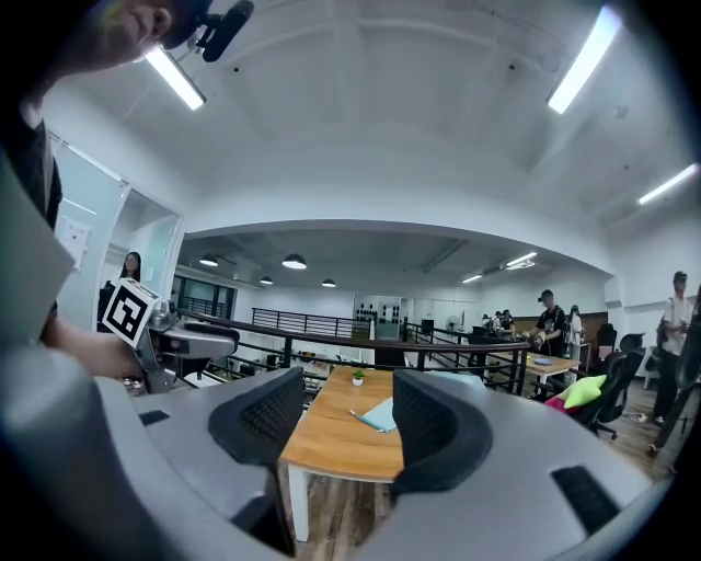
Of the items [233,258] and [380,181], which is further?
[233,258]

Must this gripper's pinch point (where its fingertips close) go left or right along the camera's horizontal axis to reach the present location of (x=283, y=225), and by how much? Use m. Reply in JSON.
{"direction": "left", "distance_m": 0.759}

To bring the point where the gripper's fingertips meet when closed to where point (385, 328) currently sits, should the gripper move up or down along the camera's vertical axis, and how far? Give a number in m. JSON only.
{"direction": "down", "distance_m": 1.740}

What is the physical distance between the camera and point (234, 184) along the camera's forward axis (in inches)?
74.31

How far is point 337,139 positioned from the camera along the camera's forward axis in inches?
70.84

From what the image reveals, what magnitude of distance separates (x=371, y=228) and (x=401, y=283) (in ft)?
16.49

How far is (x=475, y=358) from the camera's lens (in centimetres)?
241.8

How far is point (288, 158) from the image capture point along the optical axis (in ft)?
6.01

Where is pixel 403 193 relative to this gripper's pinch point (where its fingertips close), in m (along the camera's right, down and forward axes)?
(0.588, -1.074, 1.514)

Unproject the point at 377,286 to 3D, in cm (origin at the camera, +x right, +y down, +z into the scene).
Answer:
(107.0, -1.5, 648.1)

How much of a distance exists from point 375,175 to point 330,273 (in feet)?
16.59

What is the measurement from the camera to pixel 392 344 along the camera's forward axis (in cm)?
142.0

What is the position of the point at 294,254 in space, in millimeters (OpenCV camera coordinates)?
(-1157, -664, 3282)

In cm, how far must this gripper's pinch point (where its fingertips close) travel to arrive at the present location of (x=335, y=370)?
124.1

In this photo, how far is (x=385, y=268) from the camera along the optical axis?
21.192 feet

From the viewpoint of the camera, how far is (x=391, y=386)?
98.9 centimetres

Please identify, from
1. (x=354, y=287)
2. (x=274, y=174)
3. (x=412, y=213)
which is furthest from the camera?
(x=354, y=287)

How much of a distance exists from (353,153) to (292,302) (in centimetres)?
609.9

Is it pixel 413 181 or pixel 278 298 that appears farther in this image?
pixel 278 298

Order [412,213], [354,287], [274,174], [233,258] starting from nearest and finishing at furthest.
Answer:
[412,213] < [274,174] < [233,258] < [354,287]

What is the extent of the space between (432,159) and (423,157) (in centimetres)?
11.8

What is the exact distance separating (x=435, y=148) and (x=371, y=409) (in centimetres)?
289.4

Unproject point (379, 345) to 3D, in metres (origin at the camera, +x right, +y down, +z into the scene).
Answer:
(0.261, 0.524, 1.420)

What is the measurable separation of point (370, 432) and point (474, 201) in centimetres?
233.2

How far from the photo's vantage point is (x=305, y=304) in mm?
6798

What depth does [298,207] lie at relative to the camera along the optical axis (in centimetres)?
168.6

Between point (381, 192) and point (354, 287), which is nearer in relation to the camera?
point (381, 192)
